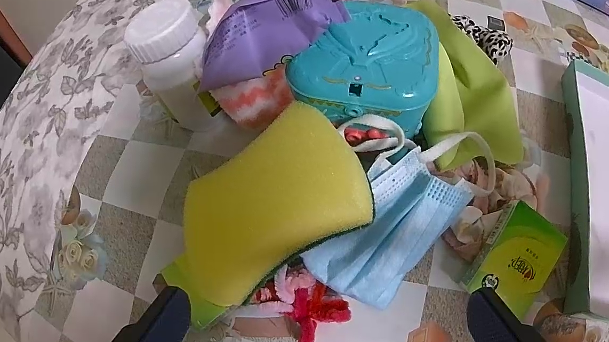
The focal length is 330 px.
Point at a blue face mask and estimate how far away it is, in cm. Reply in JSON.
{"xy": [392, 224], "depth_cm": 17.2}
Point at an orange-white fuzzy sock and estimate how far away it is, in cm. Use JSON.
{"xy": [253, 96], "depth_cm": 21.1}
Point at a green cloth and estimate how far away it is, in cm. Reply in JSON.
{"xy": [472, 96], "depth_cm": 22.6}
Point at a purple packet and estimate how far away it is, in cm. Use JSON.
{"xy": [264, 32], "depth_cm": 15.5}
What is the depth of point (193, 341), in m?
0.19
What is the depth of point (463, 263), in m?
0.20
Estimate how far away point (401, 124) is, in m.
0.17
